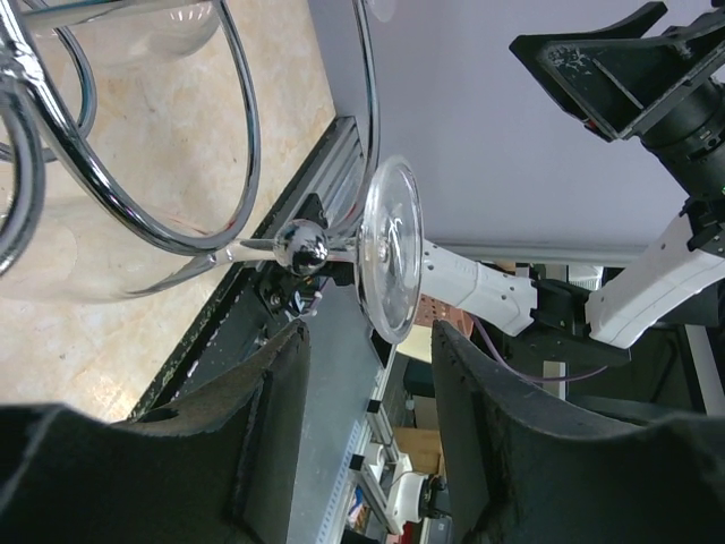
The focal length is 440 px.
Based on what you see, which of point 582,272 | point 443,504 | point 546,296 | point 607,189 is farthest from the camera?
point 443,504

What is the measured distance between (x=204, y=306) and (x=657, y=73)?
1.412 ft

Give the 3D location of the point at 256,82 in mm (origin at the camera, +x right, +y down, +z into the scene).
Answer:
(-131, -223, 516)

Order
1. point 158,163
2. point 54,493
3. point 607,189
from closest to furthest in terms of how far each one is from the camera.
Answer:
point 54,493 < point 158,163 < point 607,189

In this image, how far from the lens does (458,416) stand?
0.339 feet

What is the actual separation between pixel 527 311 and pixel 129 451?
558 mm

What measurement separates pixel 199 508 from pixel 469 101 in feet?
2.448

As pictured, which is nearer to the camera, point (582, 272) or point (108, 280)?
point (108, 280)

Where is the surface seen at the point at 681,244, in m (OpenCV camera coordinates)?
(0.302, -0.027, 0.423)

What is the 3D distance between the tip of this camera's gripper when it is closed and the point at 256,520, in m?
0.075

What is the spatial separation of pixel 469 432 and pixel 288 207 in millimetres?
537

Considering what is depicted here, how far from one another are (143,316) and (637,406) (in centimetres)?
458.4

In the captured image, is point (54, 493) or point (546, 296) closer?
point (54, 493)

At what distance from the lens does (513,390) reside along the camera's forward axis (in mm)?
87

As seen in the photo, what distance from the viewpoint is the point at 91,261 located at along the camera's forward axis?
33.1 centimetres

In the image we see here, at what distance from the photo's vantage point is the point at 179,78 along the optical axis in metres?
0.402

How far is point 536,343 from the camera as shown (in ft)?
1.853

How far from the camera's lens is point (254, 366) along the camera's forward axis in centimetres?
10.2

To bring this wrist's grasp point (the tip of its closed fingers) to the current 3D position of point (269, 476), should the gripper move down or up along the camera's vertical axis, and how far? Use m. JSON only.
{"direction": "down", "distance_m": 0.023}

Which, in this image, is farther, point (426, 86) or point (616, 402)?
point (616, 402)

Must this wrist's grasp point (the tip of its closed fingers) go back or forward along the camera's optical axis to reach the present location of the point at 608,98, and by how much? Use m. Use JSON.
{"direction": "forward", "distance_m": 0.153}

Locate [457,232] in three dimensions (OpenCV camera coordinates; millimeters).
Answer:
(185, -83, 921)

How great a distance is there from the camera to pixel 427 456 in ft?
12.376

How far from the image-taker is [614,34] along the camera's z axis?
0.352 metres

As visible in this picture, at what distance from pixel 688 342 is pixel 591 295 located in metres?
4.484

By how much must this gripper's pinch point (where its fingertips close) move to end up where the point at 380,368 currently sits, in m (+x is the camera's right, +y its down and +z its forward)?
(0.026, 0.200, 0.860)

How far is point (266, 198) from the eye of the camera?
55.2 cm
